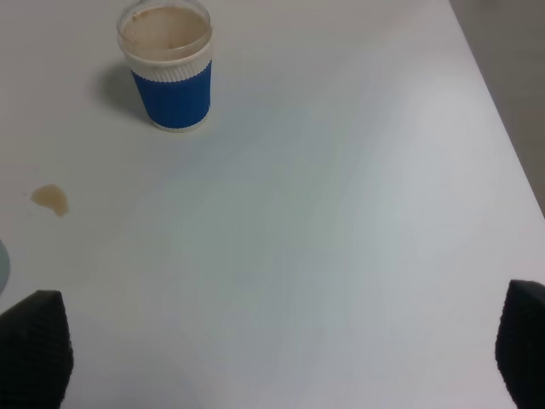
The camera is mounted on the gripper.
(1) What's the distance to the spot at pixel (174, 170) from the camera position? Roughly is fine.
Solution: Its depth is about 43 cm.
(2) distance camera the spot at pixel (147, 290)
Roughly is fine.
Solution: Around 36 cm.
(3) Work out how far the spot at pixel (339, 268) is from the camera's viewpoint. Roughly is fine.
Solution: That's 38 cm.
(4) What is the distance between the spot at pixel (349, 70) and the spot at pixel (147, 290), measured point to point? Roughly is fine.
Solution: Roughly 30 cm in a straight line.
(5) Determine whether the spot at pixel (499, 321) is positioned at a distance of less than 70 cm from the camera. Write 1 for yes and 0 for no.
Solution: 1
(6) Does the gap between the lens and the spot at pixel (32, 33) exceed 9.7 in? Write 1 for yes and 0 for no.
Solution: 1
